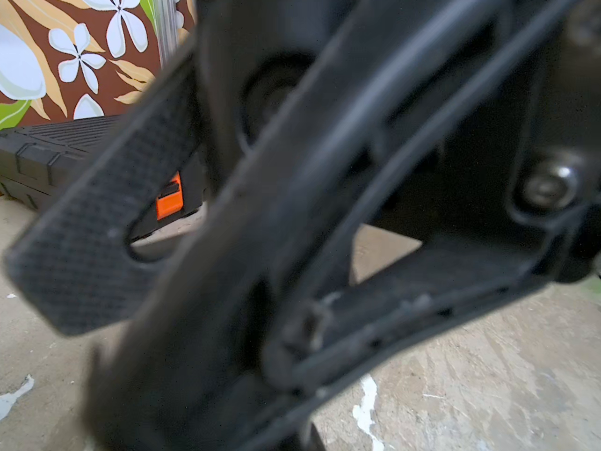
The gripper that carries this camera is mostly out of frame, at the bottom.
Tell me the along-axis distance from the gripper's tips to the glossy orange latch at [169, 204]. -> Estimated 279 millimetres.
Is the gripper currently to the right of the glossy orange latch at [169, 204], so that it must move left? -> Yes.
